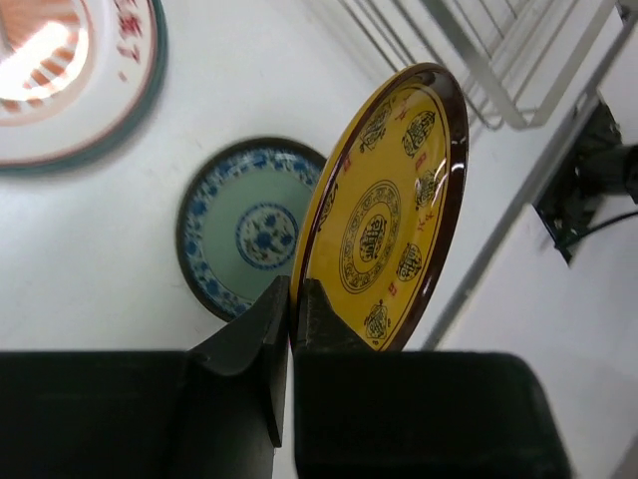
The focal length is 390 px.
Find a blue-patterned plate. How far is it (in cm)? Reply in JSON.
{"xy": [244, 205], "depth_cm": 30.5}
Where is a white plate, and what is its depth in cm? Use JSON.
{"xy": [92, 47], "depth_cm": 23.7}
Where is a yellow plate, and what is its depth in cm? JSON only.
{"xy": [377, 232], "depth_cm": 19.1}
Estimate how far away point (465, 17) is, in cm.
39.6
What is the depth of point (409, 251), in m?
0.23
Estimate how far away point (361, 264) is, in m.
0.19
